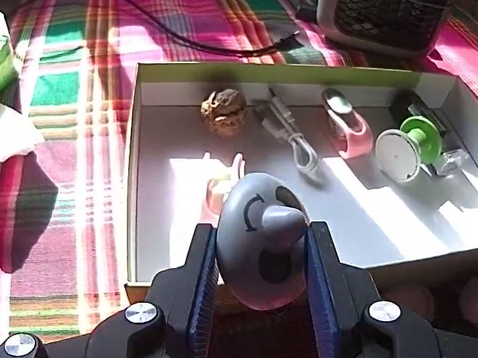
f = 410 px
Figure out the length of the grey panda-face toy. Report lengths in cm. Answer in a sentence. The estimated length of the grey panda-face toy is 4.3 cm.
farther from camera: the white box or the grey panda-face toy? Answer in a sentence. Checking the white box against the grey panda-face toy, the farther from the camera turns out to be the white box.
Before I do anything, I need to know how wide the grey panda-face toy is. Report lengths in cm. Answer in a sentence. To fit around the grey panda-face toy, the fingers should spread 2.4 cm.
